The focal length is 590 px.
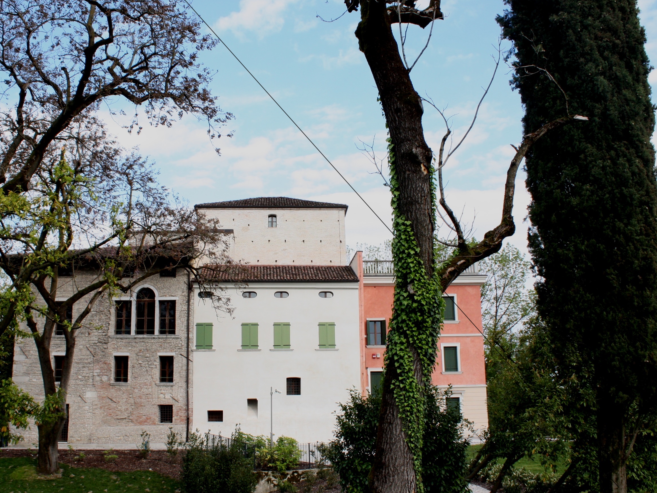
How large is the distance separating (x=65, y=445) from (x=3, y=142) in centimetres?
1631

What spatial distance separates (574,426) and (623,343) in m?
2.56

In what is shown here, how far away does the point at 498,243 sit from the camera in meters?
7.66

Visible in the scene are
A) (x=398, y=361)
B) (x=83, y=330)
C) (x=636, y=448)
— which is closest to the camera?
(x=398, y=361)

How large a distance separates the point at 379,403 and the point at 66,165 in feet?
25.4

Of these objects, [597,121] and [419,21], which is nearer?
[419,21]

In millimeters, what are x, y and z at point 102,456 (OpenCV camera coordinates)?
(-9062, 8402, 22894)

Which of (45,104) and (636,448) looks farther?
(45,104)

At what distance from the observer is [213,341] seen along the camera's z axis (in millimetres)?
28298

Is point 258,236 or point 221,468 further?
point 258,236

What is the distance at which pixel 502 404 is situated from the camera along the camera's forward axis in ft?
42.9

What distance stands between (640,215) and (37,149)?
11.4m

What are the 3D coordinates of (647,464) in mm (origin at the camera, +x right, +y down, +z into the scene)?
(6541, 4487, 12455)

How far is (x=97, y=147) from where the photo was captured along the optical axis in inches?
706

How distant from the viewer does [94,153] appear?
698 inches

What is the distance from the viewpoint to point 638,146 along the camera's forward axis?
34.4 ft

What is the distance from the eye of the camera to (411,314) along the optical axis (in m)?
7.29

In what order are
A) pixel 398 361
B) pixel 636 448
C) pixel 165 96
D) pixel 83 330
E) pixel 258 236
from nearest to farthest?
1. pixel 398 361
2. pixel 636 448
3. pixel 165 96
4. pixel 83 330
5. pixel 258 236

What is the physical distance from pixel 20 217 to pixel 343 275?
2126cm

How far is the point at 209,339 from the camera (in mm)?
28318

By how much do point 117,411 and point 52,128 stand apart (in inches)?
719

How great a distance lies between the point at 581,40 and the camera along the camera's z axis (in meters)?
10.7

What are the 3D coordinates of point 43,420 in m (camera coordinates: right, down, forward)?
(-5.88, 3.58, 11.73)
